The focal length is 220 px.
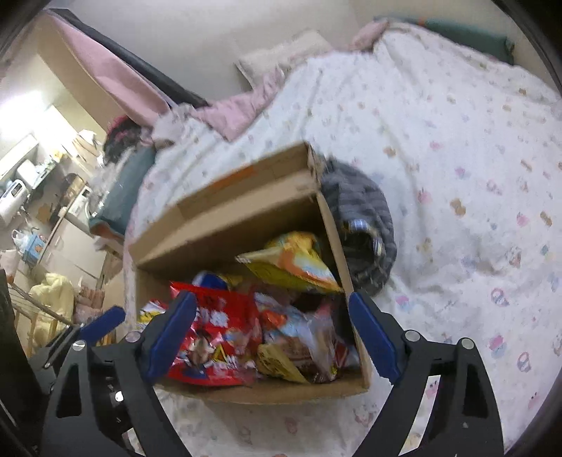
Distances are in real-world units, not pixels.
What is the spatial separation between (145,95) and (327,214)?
3.609 feet

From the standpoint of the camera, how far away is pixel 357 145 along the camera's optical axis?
0.369 meters

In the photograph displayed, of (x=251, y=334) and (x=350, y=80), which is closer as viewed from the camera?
(x=251, y=334)

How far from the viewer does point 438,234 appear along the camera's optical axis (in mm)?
218

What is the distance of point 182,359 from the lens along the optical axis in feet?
0.602

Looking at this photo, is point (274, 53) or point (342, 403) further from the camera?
point (274, 53)

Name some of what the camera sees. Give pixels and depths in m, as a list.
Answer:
- yellow bag (295, 264): 0.174 m
- brown chocolate packet (302, 348): 0.186 m
- grey striped garment (362, 225): 0.229 m

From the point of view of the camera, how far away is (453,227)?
0.678 feet

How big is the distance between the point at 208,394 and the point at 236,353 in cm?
6.2

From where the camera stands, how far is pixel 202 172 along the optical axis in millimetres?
576

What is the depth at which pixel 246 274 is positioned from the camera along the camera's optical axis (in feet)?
1.020

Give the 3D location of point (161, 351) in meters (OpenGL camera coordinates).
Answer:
(-0.044, -0.047, -0.068)

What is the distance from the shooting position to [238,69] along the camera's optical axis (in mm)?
1149

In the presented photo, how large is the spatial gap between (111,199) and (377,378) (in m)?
0.687

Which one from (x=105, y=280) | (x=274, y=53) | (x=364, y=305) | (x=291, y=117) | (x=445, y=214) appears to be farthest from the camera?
(x=105, y=280)

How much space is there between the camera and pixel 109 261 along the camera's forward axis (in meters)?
2.076

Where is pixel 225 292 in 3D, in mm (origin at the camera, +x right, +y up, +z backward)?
(-57, -72, -255)

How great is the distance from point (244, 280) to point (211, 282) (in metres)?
0.050
